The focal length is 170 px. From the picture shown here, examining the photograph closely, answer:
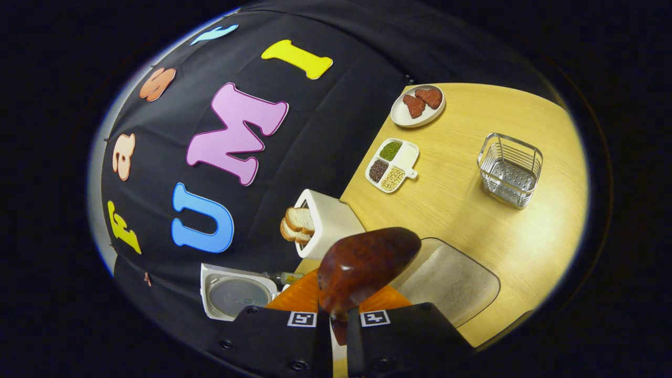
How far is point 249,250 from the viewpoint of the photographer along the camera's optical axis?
0.642 m

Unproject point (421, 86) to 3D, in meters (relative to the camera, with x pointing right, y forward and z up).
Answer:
(0.283, 0.398, 0.406)

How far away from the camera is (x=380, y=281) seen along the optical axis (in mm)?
76

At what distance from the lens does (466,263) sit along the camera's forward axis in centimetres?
20.8

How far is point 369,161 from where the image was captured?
57.8cm

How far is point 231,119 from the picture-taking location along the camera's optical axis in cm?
46.7

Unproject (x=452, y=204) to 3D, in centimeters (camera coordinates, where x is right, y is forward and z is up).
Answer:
(23.9, 28.8, -2.6)

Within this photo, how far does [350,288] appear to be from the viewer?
0.072 meters

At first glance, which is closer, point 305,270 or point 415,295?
point 415,295

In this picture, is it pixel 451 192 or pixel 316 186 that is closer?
pixel 451 192

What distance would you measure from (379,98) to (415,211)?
2.040 feet

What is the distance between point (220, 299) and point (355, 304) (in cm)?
49.0

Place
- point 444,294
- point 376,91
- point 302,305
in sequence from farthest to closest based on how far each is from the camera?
1. point 376,91
2. point 444,294
3. point 302,305

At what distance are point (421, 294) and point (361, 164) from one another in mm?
515

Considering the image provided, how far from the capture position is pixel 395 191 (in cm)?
43.6

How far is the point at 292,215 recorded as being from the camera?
401 mm

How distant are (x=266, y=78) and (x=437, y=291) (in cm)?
87.4

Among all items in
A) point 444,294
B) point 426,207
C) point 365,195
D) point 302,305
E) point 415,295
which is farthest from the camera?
point 365,195

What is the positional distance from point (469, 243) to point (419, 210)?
15.4 centimetres

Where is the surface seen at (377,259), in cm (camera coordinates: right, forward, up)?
(2.0, 7.7, -3.8)

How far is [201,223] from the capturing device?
1.733 feet

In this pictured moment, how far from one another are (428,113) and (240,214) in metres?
0.782

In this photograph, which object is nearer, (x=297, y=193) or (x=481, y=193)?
(x=481, y=193)
